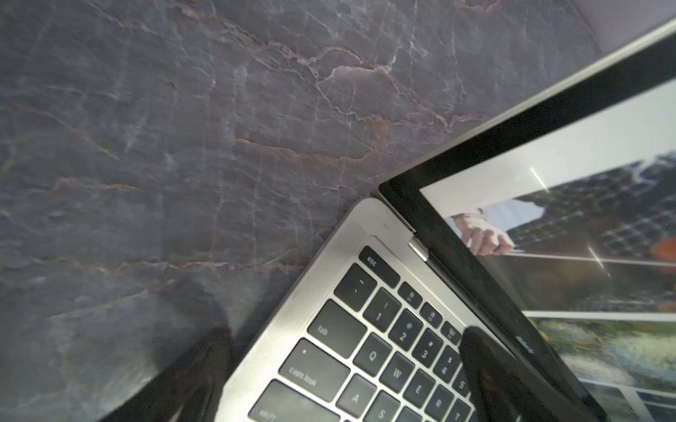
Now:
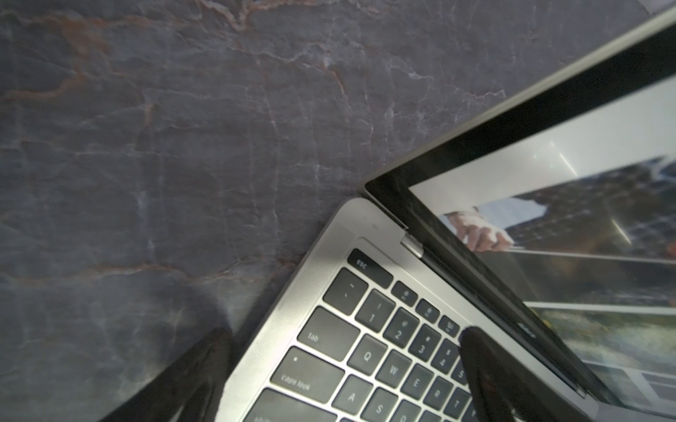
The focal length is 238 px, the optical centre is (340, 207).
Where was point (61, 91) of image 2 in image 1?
[367, 162]
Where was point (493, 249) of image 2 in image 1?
moved
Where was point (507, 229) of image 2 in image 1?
moved
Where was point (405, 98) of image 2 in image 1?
hidden
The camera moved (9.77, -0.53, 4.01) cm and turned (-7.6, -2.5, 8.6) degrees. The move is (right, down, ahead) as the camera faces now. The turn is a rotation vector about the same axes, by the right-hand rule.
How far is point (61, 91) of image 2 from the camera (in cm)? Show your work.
Same point in image 1: (367, 162)
Lens distortion: small, but non-square pixels can throw off triangulation
Depth ≈ 7.1 cm
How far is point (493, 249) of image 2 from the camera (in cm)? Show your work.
Same point in image 1: it moved, so can't triangulate
Depth ≈ 10.3 cm
